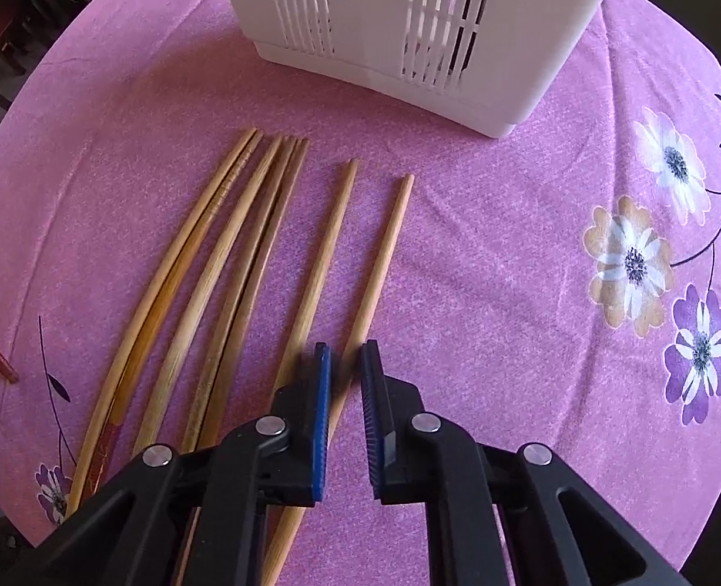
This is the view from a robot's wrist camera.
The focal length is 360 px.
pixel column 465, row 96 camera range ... 12 cm
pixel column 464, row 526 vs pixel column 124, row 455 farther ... Pixel column 124, row 455
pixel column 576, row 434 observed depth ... 12 cm
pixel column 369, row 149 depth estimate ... 14 cm
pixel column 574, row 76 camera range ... 15 cm
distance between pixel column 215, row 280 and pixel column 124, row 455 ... 9 cm
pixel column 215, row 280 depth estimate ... 14 cm
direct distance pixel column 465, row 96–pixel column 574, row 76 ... 9 cm
